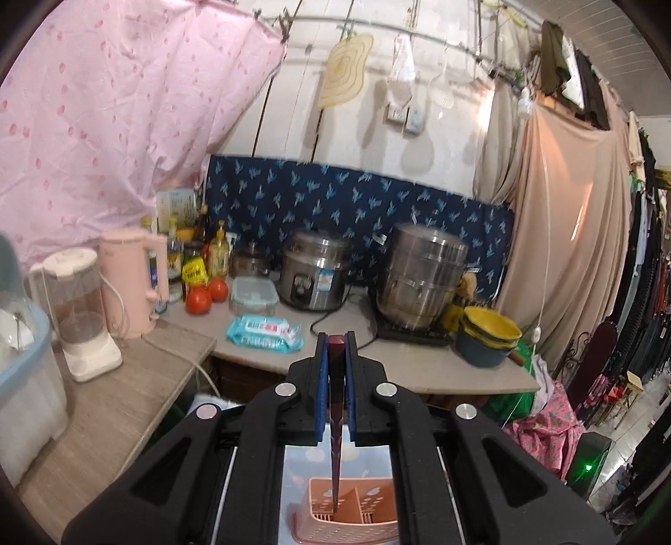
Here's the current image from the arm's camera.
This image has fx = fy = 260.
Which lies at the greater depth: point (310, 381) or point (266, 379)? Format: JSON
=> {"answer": "point (266, 379)"}
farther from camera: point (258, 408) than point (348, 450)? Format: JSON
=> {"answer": false}
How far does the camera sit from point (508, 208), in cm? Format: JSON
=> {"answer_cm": 101.8}
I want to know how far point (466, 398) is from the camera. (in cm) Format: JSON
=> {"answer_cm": 76.2}
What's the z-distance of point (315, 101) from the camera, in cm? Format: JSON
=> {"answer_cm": 101.4}
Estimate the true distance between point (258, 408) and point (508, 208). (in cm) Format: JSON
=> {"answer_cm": 132.3}
